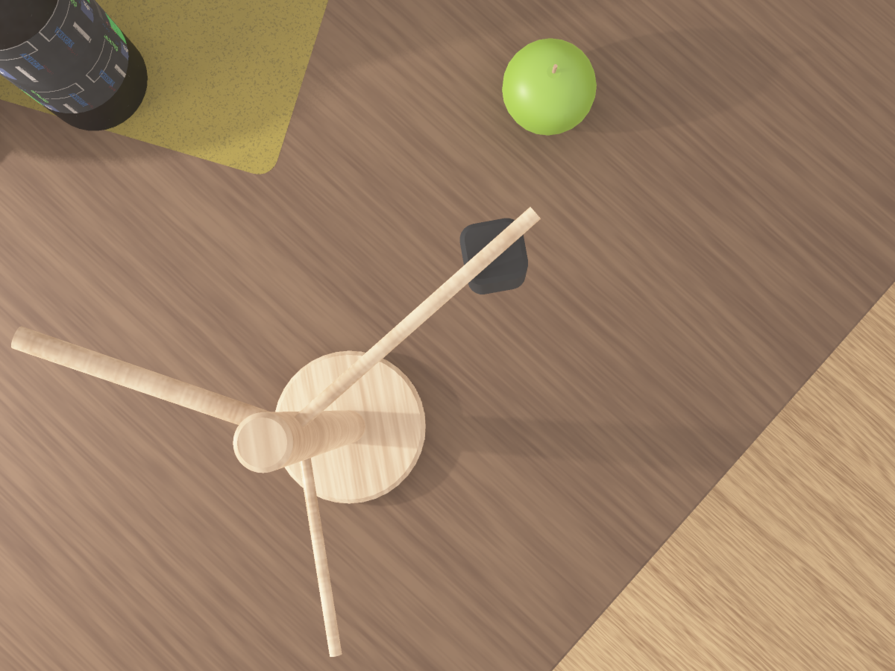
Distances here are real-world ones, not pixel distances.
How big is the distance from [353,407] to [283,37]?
0.28m

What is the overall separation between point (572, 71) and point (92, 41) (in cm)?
30.7

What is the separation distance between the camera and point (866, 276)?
65.5cm

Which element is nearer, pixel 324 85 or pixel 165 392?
pixel 165 392

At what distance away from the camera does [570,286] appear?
2.149ft

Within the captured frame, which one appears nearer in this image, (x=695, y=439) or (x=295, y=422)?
(x=295, y=422)

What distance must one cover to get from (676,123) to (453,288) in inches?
14.66

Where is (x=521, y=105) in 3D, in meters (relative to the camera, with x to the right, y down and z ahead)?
(0.050, -0.156, 0.618)

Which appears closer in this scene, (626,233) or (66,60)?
(66,60)

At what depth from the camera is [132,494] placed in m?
0.65

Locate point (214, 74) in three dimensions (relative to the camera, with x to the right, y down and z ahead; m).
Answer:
(-0.171, -0.191, 0.668)

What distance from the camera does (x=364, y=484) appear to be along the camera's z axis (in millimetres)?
631

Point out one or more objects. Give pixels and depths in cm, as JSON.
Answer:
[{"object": "plug", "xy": [503, 266], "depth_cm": 36.4}]

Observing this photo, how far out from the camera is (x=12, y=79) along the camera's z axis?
566 mm

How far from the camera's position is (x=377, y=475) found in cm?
63.1

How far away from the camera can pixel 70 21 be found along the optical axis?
0.54 metres

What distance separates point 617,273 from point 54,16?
39.6 cm

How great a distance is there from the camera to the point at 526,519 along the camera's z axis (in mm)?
642
